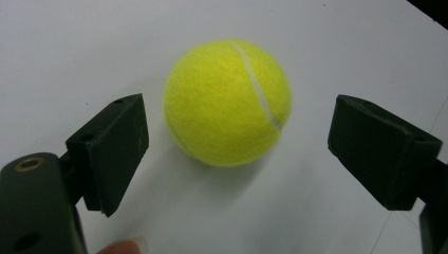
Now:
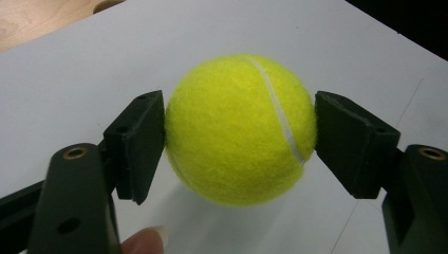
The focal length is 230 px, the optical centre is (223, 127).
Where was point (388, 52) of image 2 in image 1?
[423, 42]
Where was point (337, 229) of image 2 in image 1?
[368, 245]
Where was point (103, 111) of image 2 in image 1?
[93, 88]
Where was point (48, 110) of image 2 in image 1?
[22, 82]
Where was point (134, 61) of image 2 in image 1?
[134, 30]
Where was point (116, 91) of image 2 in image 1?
[111, 64]
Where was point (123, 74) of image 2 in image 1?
[119, 44]
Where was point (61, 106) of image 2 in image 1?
[40, 78]
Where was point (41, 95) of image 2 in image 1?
[14, 62]
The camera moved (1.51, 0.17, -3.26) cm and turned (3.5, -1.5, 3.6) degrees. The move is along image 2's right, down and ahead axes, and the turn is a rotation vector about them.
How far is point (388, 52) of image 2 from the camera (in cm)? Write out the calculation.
Same point in image 1: (423, 42)
Lens distortion: small
Without the rotation = (423, 42) rotated by (-3.5, 1.5, -3.6) degrees = (424, 43)
Parallax in x = 424 − 388 = 36 px
Pixels from centre = 424 − 223 = 201 px
Depth = (focal length × move right − pixels from centre × move ahead) / parallax = (230 × 1.51 − 201 × (-3.26)) / 36 = (347.3 − (-655.26)) / 36 = 1002.56 / 36 = 27.8 cm
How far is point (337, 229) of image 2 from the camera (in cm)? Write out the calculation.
Same point in image 1: (368, 245)
Lens distortion: small
Without the rotation = (368, 245) rotated by (-3.5, 1.5, -3.6) degrees = (390, 255)
Parallax in x = 390 − 337 = 53 px
Pixels from centre = 390 − 223 = 167 px
Depth = (focal length × move right − pixels from centre × move ahead) / parallax = (230 × 1.51 − 167 × (-3.26)) / 53 = (347.3 − (-544.42)) / 53 = 891.72 / 53 = 16.8 cm
